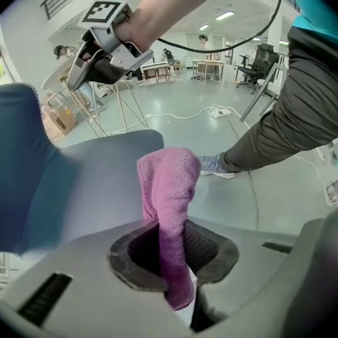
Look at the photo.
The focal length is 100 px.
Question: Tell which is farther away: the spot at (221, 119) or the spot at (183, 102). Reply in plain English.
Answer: The farther one is the spot at (183, 102).

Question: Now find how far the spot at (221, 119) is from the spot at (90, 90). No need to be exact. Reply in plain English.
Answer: Somewhere around 231 centimetres.

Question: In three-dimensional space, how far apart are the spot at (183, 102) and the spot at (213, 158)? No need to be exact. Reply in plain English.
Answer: ~101 centimetres

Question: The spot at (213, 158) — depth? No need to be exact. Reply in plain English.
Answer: About 55 centimetres from the camera.

